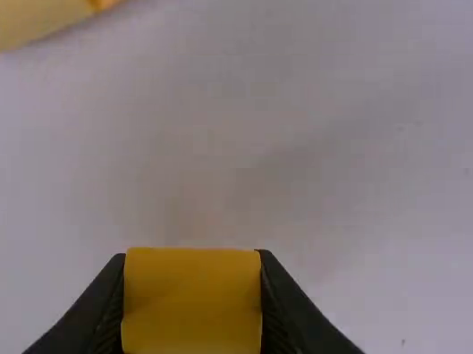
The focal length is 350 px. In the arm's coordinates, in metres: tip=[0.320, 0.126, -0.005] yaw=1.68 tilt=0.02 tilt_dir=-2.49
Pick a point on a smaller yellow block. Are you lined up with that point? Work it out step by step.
Smaller yellow block: at (191, 301)
Where the gripper would land: (196, 272)
Gap right in the picture ≈ -0.001 m
Gap up in the picture ≈ 0.006 m, ignoring height (the point only appears below the landing spot because of the viewpoint)
Picture right, in the arm's axes = (cos(yaw), sin(yaw)) = (cos(1.68), sin(1.68)) = (-0.109, 0.994)
Picture up, in the arm's axes = (-sin(yaw), cos(yaw)) = (-0.994, -0.109)
Move = gap right · picture right + gap up · picture up = -0.001 · (-0.109, 0.994) + 0.006 · (-0.994, -0.109) = (-0.006, -0.002) m
New position = tip + move = (0.320, 0.126) + (-0.006, -0.002) = (0.314, 0.124) m
Length of the move = √((-0.006)² + (-0.002)²) = 0.006 m
Lined up (within 0.02 m)? 0.006 < 0.02, so yes
